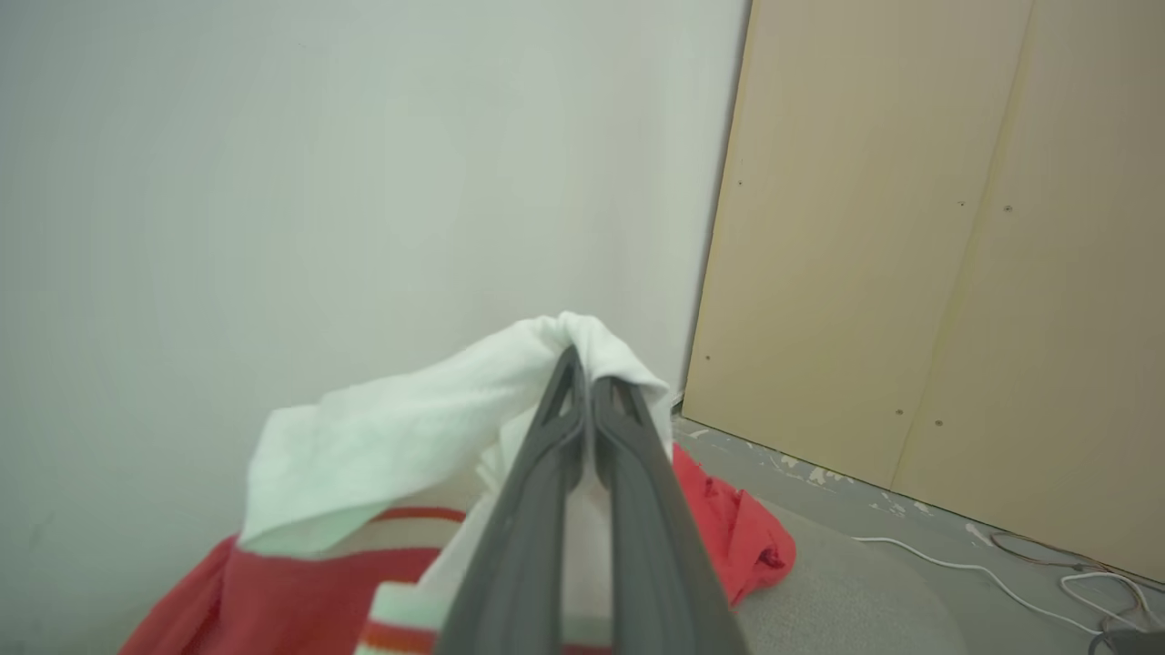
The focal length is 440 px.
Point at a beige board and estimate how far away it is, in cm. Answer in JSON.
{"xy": [876, 78], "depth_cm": 96.7}
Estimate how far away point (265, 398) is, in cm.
45.7
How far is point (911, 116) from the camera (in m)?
0.94
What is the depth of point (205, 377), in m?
0.41
